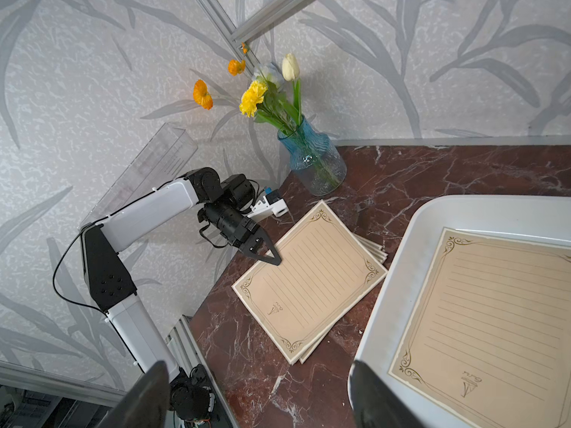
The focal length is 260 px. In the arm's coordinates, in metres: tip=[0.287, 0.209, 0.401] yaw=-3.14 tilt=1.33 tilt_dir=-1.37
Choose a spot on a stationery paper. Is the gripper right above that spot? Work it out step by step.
Stationery paper: at (499, 348)
Where the gripper would land: below the image
Gap right in the image ≈ 0.095 m
Gap up in the image ≈ 0.104 m
Image right, in the arm's axes = (cos(yaw), sin(yaw)) = (cos(-3.14), sin(-3.14)) = (-1.000, -0.002)
Image up, in the arm's axes = (-sin(yaw), cos(yaw)) = (0.002, -1.000)
Move = gap right · image right + gap up · image up = 0.095 · (-1.000, -0.002) + 0.104 · (0.002, -1.000) = (-0.095, -0.104) m
Goal = tip + move = (0.287, 0.209) + (-0.095, -0.104) = (0.192, 0.105) m
Length of the move = √((-0.095)² + (-0.104)²) = 0.141 m
Lined up (within 0.02 m)? 0.141 ≥ 0.02, so no
